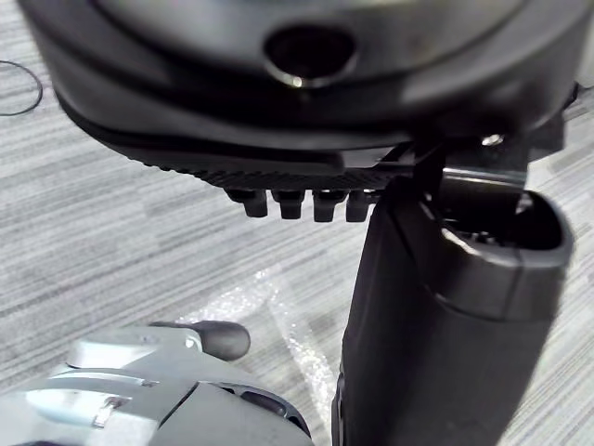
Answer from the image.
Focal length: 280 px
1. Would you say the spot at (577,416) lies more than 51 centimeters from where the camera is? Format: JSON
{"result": true}
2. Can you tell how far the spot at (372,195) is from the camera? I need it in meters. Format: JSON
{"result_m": 0.109}
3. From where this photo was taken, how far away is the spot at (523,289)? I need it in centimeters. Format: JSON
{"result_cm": 4.2}
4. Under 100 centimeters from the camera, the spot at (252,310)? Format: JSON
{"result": true}
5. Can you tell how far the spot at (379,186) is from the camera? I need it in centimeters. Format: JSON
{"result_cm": 8.7}
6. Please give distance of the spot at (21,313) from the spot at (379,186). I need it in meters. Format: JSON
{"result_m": 0.703}
